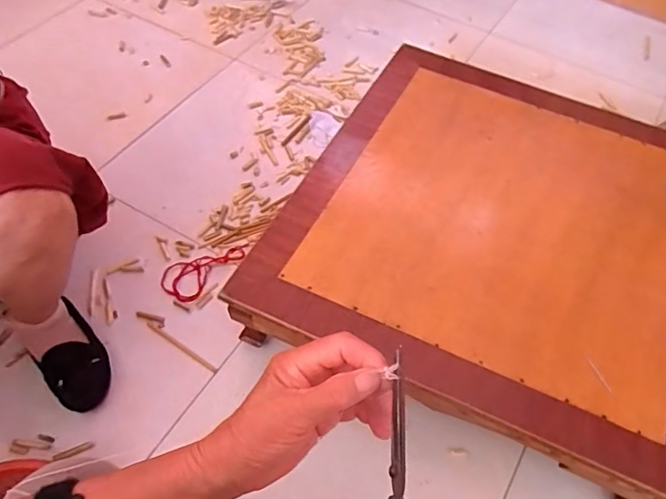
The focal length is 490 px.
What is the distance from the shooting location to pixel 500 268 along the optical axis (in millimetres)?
716

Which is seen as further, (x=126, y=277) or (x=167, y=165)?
(x=167, y=165)

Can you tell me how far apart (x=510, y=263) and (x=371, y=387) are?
495 mm

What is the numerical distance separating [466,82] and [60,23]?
104.6 cm

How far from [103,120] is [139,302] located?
49.4cm

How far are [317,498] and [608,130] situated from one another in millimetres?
797

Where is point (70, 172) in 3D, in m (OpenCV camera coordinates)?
(-0.279, -0.080, 0.559)

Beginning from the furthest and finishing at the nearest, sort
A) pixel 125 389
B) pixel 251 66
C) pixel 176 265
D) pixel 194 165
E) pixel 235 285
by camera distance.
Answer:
pixel 251 66 → pixel 194 165 → pixel 176 265 → pixel 125 389 → pixel 235 285

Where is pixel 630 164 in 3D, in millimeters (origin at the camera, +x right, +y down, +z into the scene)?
(504, -142, 816)

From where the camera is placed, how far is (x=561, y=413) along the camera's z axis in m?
0.605

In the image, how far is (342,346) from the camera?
1.004ft

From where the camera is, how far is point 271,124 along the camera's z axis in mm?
1153

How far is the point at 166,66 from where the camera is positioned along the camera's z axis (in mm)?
1274

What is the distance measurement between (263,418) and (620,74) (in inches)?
52.40

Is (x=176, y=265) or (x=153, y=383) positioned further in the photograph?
(x=176, y=265)

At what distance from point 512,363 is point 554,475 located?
0.670 feet

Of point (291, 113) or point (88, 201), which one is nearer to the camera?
point (88, 201)

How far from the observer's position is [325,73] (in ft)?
4.061

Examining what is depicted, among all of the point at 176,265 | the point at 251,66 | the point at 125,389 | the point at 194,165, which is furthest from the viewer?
the point at 251,66

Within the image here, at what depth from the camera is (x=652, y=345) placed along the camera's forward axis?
2.092 feet

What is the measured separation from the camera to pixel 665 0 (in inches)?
50.15

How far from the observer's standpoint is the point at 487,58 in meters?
1.274

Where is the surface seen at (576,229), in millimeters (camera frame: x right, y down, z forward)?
(379, -30, 748)
